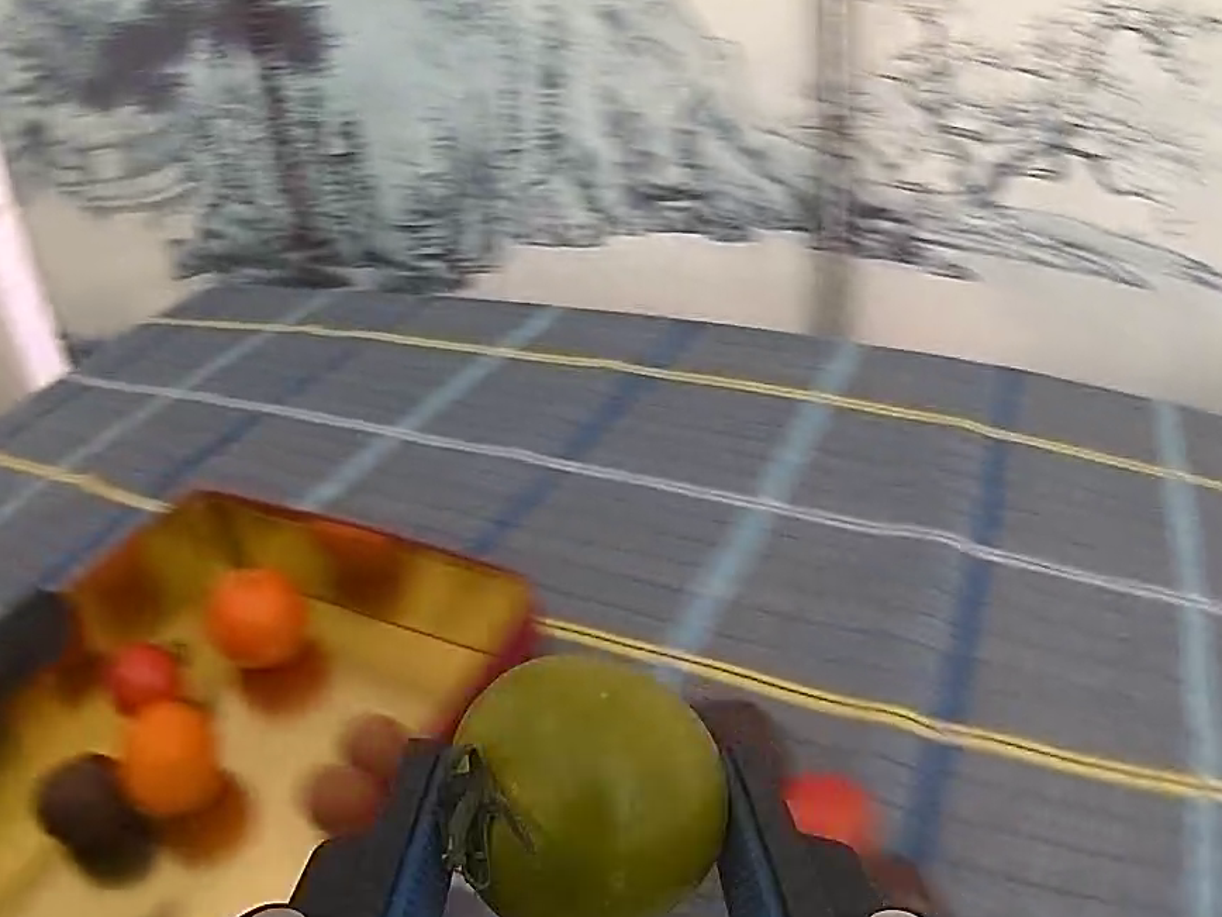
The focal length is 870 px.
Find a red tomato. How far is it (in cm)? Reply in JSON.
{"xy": [142, 674], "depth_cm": 29.2}
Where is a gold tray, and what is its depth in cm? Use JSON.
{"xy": [408, 641], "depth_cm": 33.5}
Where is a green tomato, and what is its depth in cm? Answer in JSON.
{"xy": [589, 826], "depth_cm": 9.9}
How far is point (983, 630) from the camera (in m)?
0.312
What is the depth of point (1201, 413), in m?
0.434
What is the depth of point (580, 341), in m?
0.555
